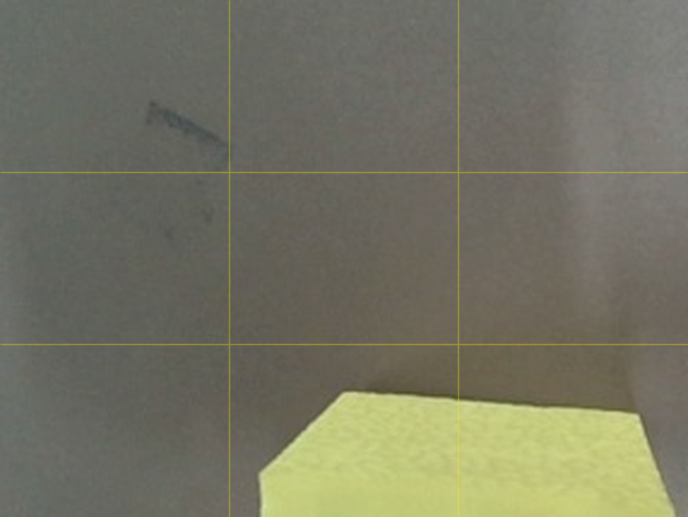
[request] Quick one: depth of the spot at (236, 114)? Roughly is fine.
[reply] Depth: 20 centimeters.
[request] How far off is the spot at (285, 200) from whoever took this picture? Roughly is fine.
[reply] The camera is 20 centimeters from the spot at (285, 200).
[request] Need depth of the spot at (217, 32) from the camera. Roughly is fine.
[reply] The camera is 20 centimeters from the spot at (217, 32).
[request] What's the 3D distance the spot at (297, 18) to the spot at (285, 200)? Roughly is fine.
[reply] Close to 4 centimeters.
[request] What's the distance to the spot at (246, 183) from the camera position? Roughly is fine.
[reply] Roughly 20 centimeters.
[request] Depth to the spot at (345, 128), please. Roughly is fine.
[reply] 19 centimeters.
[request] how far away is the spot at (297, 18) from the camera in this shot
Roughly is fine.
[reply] Close to 19 centimeters.
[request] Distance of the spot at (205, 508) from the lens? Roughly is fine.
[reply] I'd estimate 21 centimeters.
